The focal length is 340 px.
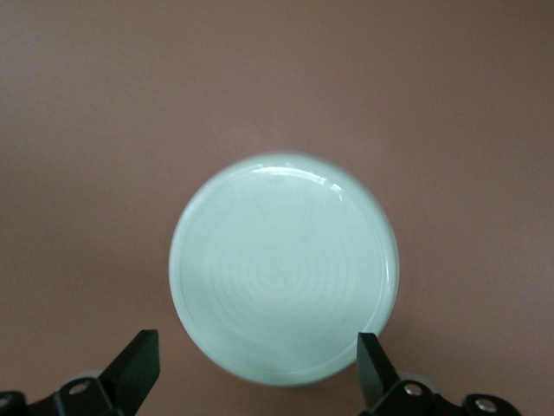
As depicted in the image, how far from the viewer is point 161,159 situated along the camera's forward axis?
0.914 ft

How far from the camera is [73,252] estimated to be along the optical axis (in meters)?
0.281

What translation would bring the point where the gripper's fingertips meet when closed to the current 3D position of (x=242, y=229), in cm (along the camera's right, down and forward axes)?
(-1.7, -4.9, 8.6)

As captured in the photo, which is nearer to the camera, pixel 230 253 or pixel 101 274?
pixel 230 253

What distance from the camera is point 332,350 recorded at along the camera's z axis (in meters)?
0.237

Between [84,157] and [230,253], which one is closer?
[230,253]

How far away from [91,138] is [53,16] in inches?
4.70

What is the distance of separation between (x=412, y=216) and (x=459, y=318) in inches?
3.22

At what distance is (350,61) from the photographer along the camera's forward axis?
26.8 cm

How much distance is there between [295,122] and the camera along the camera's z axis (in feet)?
0.882

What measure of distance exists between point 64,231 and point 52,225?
1.3 cm

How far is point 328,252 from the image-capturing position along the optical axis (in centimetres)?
24.3

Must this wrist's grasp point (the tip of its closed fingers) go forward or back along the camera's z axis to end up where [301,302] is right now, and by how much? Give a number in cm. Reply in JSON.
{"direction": "forward", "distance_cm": 7.8}

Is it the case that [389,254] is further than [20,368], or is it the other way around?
[20,368]

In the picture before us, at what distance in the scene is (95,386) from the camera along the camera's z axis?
0.105m

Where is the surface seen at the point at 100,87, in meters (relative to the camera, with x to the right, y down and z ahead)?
(-0.155, -0.108, 0.289)

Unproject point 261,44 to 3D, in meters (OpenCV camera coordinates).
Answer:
(-0.015, -0.138, 0.277)

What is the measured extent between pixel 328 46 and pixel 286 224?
15.0 cm

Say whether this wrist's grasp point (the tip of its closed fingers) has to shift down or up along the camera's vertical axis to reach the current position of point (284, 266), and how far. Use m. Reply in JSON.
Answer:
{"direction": "up", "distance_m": 0.022}

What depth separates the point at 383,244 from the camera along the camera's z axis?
9.51 inches

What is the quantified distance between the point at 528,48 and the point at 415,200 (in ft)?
0.475

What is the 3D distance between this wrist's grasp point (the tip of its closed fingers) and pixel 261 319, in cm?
8.1

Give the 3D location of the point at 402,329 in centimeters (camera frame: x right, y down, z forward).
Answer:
(9.1, 8.8, 24.8)

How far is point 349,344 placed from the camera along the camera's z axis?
237mm

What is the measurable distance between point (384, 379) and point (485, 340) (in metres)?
0.175
